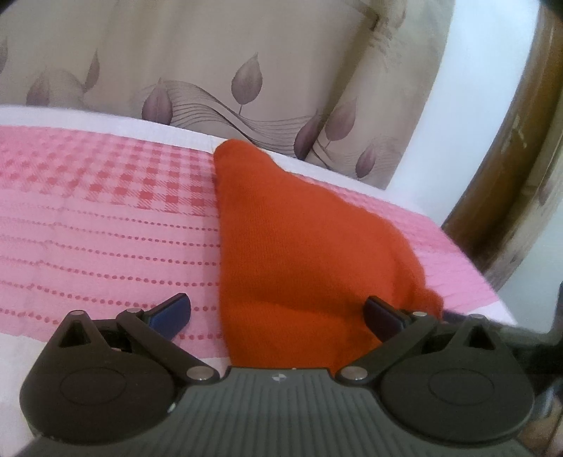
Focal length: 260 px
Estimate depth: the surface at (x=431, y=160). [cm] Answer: ~61.7 centimeters
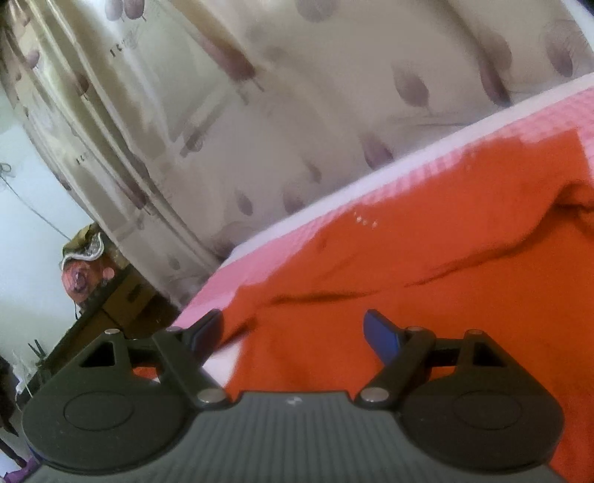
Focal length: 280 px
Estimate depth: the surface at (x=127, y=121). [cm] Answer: ~62.1 centimeters
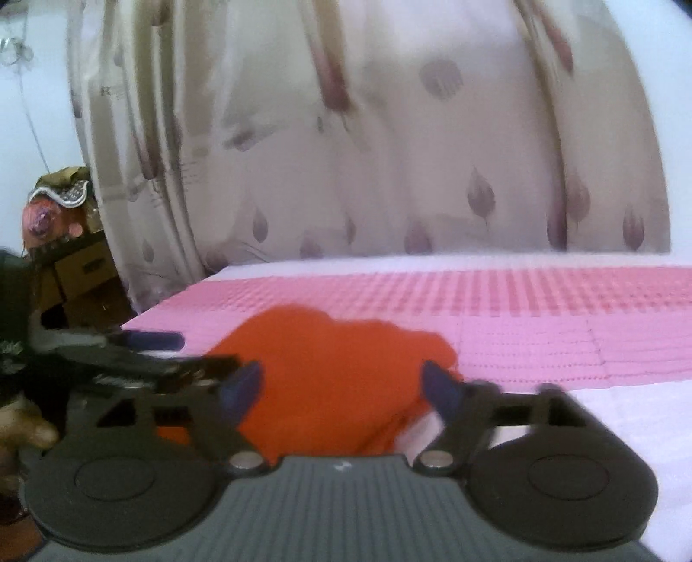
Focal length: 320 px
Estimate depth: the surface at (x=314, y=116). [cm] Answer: ~60.0 centimeters
